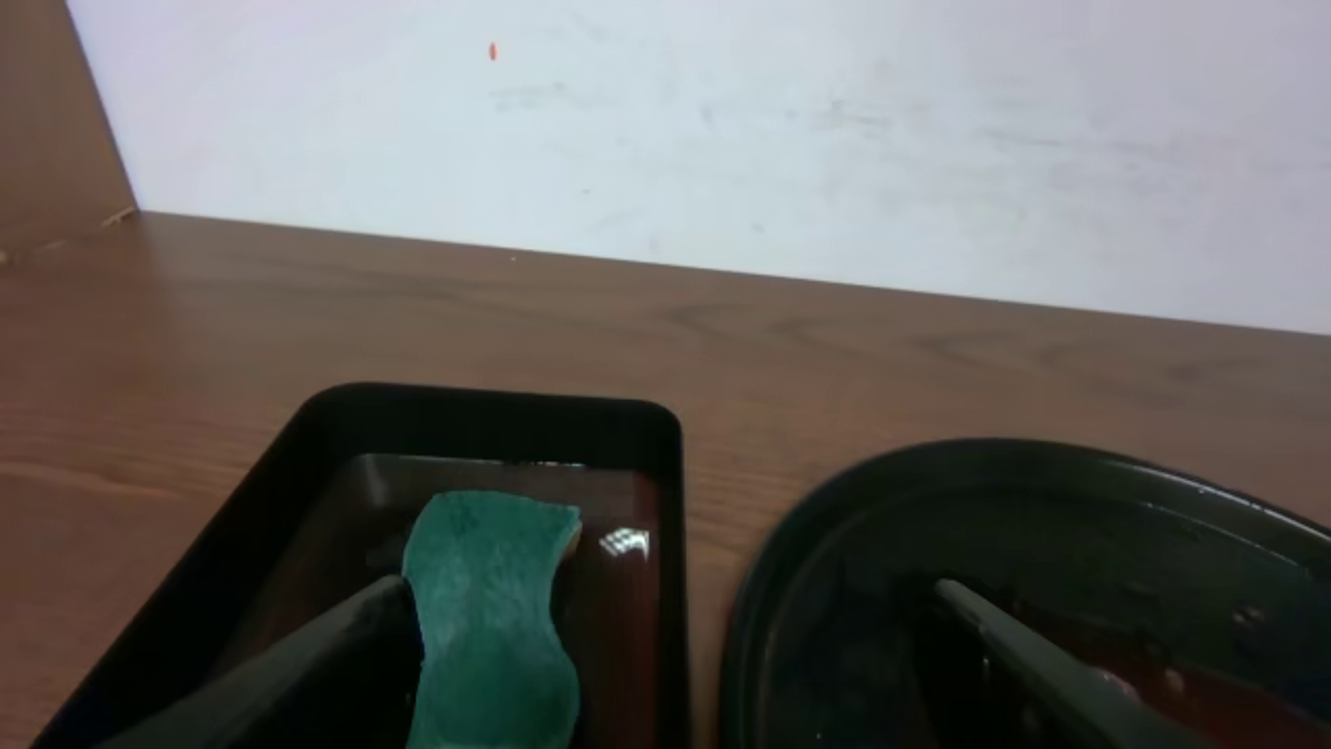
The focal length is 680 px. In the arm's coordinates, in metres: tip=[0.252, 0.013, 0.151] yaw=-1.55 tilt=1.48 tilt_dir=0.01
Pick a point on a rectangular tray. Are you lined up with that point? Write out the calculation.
Rectangular tray: pixel (381, 446)
Where the gripper would land, going straight down: below the image
Offset right in the image ≈ -0.140 m
Offset up in the image ≈ 0.222 m
Image right, in the arm's axes = (cos(yaw), sin(yaw)) = (cos(-1.55), sin(-1.55)) = (0.021, -1.000)
Image up, in the arm's axes = (-sin(yaw), cos(yaw)) = (1.000, 0.021)
Move = offset right · image right + offset up · image up = -0.140 · (0.021, -1.000) + 0.222 · (1.000, 0.021) = (0.219, 0.145) m
New position = tip + move = (0.252, 0.013) + (0.219, 0.145) = (0.471, 0.158) m
Distance to move = √(0.219² + 0.145²) = 0.263 m
Lined up (within 0.02 m)? 0.263 ≥ 0.02, so no
